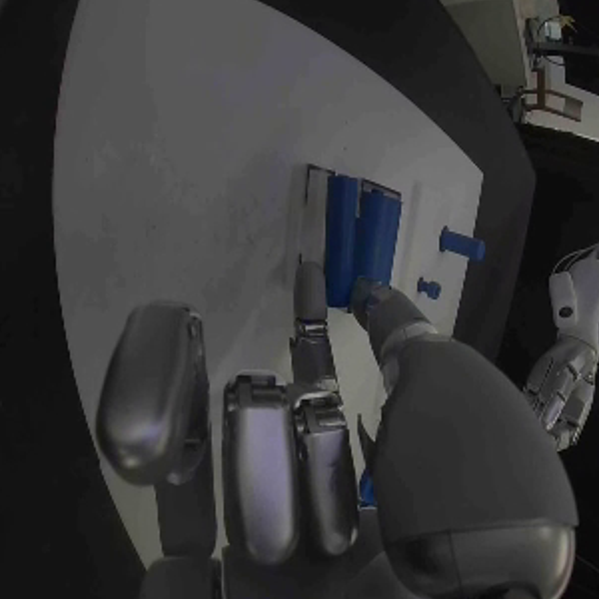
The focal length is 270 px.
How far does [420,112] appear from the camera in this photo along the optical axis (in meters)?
0.193

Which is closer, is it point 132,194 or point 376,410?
point 132,194

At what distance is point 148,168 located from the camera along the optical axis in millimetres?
106

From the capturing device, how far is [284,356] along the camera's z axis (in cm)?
16.9

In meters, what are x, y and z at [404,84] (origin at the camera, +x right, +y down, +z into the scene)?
(0.072, -0.136, 0.177)

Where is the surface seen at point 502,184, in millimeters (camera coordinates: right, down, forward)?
(312, -164, 342)

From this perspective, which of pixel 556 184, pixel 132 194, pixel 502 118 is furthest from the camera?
pixel 556 184

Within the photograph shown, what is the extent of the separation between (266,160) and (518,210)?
0.556 m

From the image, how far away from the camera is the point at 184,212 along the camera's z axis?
119mm

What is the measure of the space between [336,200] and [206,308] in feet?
0.259

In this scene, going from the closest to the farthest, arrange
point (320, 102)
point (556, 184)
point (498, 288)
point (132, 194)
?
1. point (132, 194)
2. point (320, 102)
3. point (498, 288)
4. point (556, 184)

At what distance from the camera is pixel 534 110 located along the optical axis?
1818 millimetres

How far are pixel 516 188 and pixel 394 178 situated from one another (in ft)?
1.327

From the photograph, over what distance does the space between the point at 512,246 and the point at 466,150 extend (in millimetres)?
332

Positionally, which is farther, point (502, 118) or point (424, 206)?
point (502, 118)

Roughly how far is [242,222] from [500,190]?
16.08 inches

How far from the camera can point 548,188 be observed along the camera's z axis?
0.924 m

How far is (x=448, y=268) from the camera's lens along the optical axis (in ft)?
0.885

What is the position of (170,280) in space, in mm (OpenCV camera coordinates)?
(-60, -8, 121)

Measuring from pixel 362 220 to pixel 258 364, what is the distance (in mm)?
91

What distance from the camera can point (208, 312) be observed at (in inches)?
5.32

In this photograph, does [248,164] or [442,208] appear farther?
[442,208]

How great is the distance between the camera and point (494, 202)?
1.096 ft
